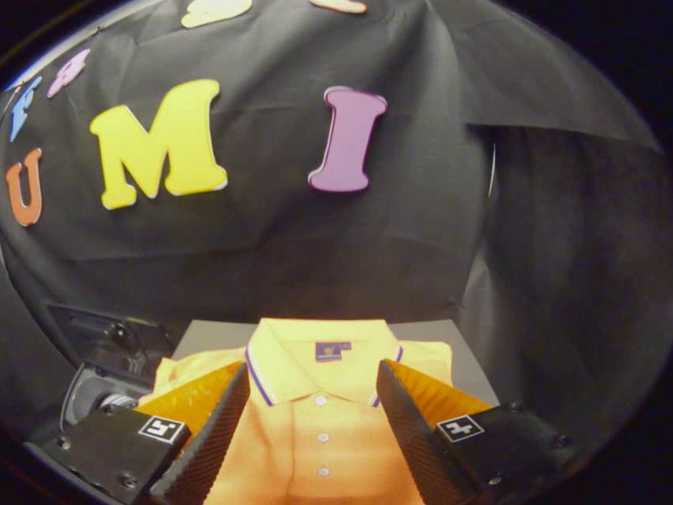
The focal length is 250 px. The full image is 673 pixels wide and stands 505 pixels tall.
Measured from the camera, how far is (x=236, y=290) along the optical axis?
25.50 inches

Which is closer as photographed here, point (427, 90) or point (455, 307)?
point (427, 90)

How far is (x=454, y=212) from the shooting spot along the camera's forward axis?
0.555 m

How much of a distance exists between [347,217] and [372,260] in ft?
0.462

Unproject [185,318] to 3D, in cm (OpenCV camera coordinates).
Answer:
(-46.9, 23.2, 66.7)

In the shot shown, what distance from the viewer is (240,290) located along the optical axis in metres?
0.650

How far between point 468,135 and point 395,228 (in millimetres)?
327

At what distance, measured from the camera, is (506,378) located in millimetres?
449

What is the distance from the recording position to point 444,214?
1.840ft

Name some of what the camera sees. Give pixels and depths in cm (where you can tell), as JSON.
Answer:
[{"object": "grey table", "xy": [475, 373], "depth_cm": 21.5}, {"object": "washing machine", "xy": [101, 373]}, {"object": "folded yellow polo shirt", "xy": [318, 420]}]

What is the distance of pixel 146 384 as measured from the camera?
0.337m

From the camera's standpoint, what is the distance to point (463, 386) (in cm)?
19.7

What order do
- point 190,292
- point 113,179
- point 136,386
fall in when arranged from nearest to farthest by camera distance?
point 136,386
point 113,179
point 190,292

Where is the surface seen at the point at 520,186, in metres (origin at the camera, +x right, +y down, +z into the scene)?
(0.403, -0.169, 0.420)

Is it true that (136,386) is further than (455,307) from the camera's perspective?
No

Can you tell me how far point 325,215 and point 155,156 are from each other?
1.446 ft

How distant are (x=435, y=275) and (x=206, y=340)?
0.546m

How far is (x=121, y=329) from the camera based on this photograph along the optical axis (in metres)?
0.277
